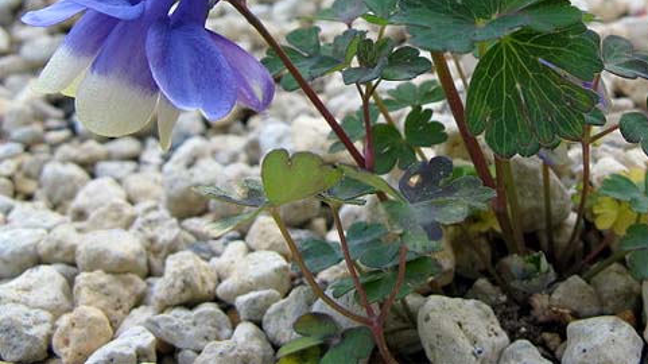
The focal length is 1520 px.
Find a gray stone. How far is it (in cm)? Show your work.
Position in the image: (191, 326)
Edges: (147, 328), (231, 325)
Size in the image = sqrt((231 - 147)^2 + (328 - 325)^2) = 84 px
Real size: about 1.6 cm
Distance = focal length * real size / size in the image = 1520 * 1.6 / 84 = 29.0 cm
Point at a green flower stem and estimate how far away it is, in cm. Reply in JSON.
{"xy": [297, 76], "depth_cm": 27.1}
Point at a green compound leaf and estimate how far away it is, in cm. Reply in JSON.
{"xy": [484, 0], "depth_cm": 24.9}
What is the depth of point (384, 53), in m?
0.269
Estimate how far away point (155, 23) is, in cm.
26.1
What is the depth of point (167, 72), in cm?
25.5
